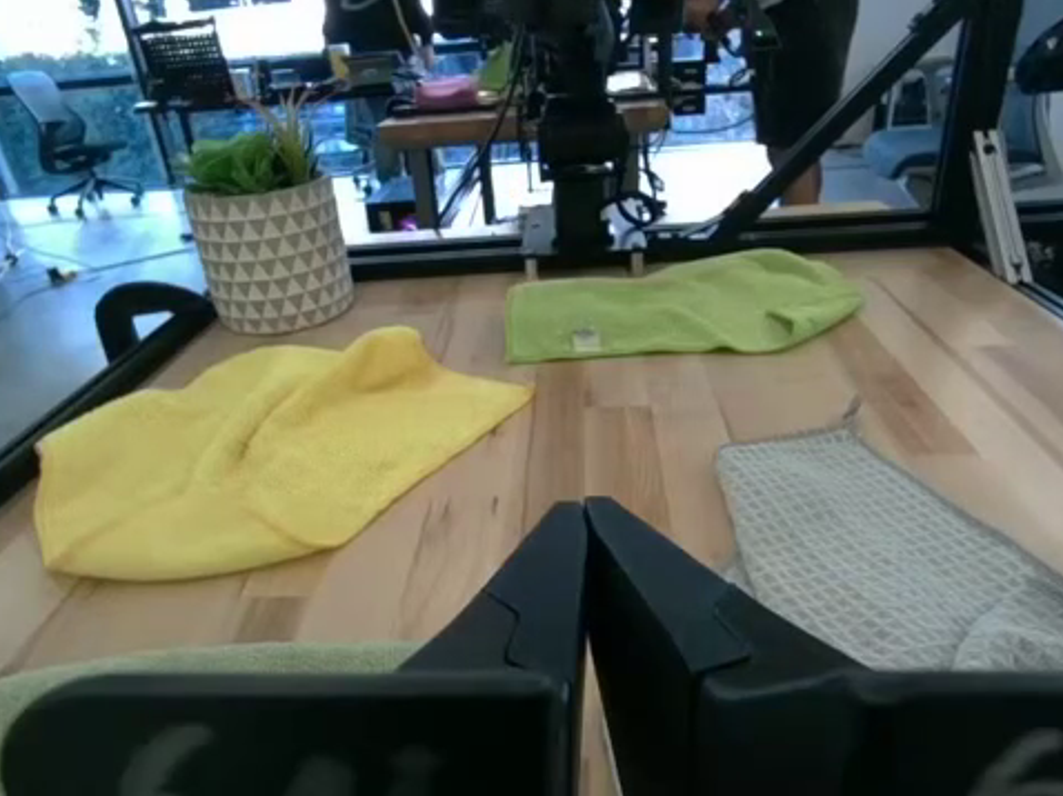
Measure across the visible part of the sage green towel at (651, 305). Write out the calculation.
True size ~ 29.1 cm
Opposite edges: (508, 311), (859, 297)
Size in pixels = sqrt((859 - 508)**2 + (311 - 297)**2) = 351 px
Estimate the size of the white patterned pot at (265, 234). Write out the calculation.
True size ~ 12.0 cm
Opposite edges: (206, 269), (341, 239)
Size in pixels = sqrt((341 - 206)**2 + (269 - 239)**2) = 138 px
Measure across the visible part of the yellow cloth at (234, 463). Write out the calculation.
True size ~ 31.6 cm
Opposite edges: (37, 515), (527, 388)
Size in pixels = sqrt((527 - 37)**2 + (515 - 388)**2) = 506 px
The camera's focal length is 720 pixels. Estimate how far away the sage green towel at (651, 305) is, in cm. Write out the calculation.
Distance = focal length * true size / size in pixels = 720 * 29.1 / 351 = 59.7 cm
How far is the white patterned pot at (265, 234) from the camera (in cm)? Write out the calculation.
Distance = focal length * true size / size in pixels = 720 * 12.0 / 138 = 62.6 cm
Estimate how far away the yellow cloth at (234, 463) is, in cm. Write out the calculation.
Distance = focal length * true size / size in pixels = 720 * 31.6 / 506 = 45.0 cm
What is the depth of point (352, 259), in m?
0.79
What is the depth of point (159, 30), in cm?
401.9
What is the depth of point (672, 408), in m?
0.47
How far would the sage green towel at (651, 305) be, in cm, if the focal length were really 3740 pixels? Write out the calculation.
Distance = focal length * true size / size in pixels = 3740 * 29.1 / 351 = 310.1 cm
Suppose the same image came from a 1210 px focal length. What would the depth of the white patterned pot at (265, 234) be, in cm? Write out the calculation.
Distance = focal length * true size / size in pixels = 1210 * 12.0 / 138 = 105.2 cm
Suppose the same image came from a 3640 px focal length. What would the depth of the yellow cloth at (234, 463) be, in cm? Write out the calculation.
Distance = focal length * true size / size in pixels = 3640 * 31.6 / 506 = 227.3 cm
